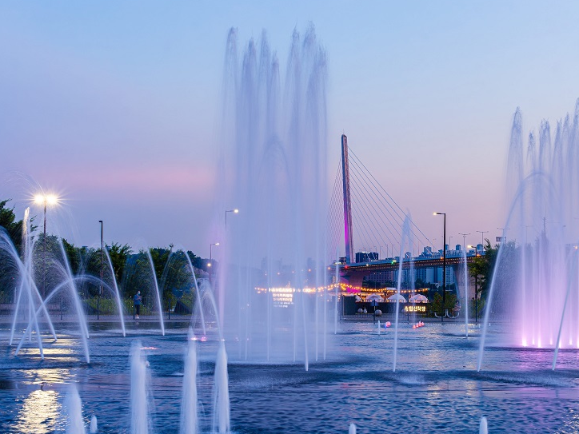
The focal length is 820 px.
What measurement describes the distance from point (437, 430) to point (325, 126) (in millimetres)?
17960

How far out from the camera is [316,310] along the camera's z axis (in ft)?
93.4

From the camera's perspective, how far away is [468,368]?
932 inches

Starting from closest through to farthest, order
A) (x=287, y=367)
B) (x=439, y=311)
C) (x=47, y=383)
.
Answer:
(x=47, y=383) < (x=287, y=367) < (x=439, y=311)

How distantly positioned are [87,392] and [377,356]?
43.5 feet

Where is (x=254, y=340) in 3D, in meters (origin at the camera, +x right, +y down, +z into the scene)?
(-1.66, 5.92, 39.11)

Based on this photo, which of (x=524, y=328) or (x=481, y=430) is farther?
(x=524, y=328)

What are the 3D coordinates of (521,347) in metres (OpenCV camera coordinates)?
(9.47, 5.33, 32.55)

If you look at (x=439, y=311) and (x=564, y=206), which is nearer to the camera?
(x=564, y=206)

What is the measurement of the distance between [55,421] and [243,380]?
707cm

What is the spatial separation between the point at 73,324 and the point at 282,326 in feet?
48.3

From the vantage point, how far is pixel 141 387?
32.4ft

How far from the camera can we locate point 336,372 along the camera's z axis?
882 inches

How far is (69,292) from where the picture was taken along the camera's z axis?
256 ft

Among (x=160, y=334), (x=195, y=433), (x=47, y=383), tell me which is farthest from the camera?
(x=160, y=334)

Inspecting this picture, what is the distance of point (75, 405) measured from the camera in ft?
25.9

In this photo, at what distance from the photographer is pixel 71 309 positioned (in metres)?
73.8

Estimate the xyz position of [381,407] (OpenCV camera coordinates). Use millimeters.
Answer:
(1763, 3641, 15345)

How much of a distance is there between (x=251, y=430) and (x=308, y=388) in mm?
5727

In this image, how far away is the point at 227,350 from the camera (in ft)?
103

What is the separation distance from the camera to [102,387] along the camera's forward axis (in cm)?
1898

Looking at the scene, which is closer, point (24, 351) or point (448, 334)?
point (24, 351)

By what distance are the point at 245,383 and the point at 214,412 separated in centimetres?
703
